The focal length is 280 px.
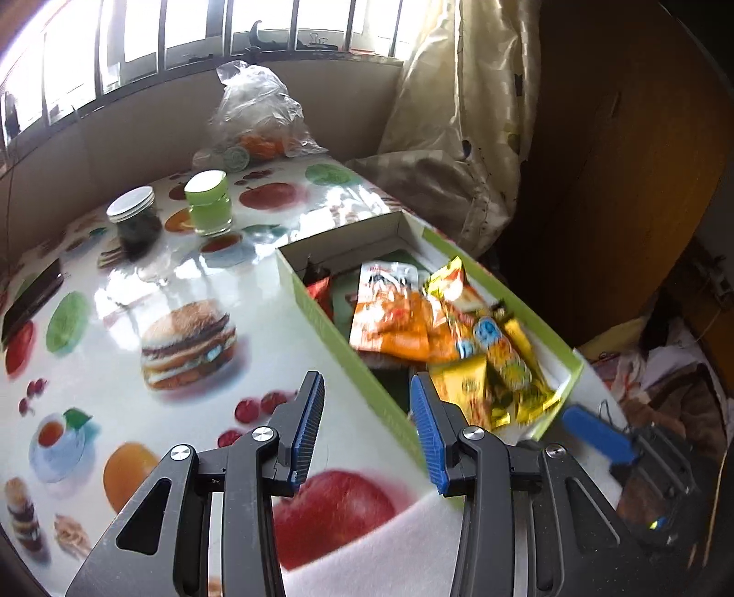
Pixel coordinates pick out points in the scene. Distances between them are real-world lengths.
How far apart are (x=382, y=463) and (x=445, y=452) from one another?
4.32 inches

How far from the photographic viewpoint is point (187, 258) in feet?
0.87

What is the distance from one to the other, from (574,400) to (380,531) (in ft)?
0.64

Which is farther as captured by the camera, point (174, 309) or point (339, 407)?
point (174, 309)

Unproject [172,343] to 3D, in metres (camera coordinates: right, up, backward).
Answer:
(-0.162, -0.030, -0.197)

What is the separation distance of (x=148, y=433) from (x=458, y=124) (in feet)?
2.29

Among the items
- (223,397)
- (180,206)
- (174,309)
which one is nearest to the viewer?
(223,397)

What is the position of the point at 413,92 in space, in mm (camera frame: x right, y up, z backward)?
(122, 543, -548)

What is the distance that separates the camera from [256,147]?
40.8 cm

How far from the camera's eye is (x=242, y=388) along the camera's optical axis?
18.4 centimetres

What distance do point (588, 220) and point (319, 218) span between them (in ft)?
2.54

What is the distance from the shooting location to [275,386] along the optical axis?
19.0cm

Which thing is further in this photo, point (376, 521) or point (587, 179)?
point (587, 179)

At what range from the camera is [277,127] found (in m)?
0.37

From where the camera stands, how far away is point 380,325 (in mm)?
196

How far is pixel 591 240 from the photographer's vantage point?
0.62 meters

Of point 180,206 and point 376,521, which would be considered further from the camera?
point 180,206

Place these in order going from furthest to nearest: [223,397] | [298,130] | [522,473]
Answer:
[298,130], [223,397], [522,473]

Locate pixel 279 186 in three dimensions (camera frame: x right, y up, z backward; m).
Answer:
(-0.128, 0.183, -0.382)

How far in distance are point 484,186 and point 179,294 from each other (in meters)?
0.61

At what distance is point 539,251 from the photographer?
2.632 feet

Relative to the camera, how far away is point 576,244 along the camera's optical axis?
0.67m

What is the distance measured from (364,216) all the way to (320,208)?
58 mm
